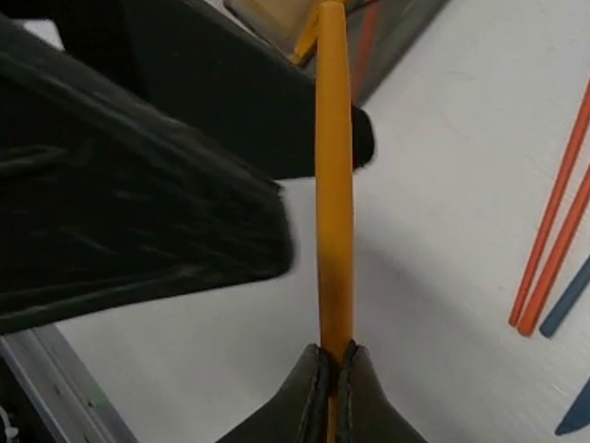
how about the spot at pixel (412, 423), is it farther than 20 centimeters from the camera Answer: Yep
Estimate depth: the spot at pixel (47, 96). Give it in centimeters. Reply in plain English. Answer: Approximately 9.4 centimeters.
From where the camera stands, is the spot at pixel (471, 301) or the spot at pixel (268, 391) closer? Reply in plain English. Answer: The spot at pixel (471, 301) is closer to the camera.
